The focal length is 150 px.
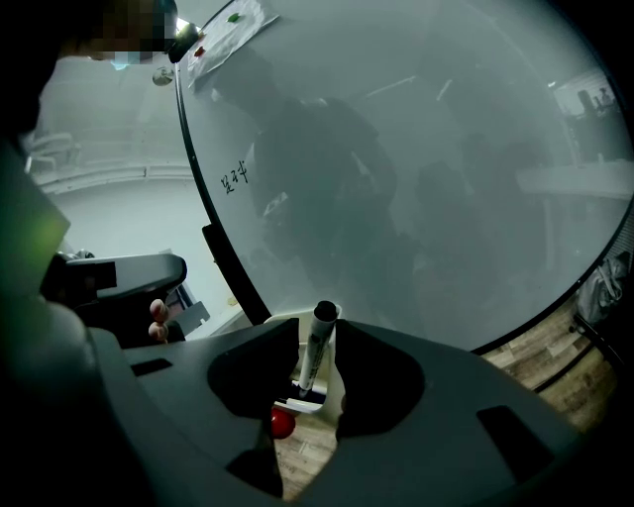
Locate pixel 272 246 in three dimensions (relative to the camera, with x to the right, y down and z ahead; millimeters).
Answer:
(-51, -4, 169)

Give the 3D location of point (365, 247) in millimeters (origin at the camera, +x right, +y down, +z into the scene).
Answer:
(44, -2, 135)

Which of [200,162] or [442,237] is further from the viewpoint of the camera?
[200,162]

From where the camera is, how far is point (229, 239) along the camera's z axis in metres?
0.191

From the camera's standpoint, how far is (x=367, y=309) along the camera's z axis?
0.500 ft

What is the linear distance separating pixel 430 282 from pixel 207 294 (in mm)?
2339

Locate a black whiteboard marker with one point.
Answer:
(314, 350)

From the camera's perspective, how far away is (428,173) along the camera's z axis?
0.099 meters

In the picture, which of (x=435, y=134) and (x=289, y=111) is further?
(x=289, y=111)

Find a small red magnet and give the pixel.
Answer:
(282, 423)

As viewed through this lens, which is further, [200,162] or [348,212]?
[200,162]

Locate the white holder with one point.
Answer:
(299,405)

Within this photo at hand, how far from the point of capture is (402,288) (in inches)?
5.25

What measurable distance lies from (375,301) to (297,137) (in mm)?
183

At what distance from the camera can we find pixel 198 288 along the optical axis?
165.8 centimetres

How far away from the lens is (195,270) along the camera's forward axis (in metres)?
1.708

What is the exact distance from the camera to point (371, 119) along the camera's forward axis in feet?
0.327

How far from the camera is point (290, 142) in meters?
0.127

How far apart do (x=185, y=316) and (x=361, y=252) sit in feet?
6.811

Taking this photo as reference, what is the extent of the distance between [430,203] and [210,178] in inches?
10.36
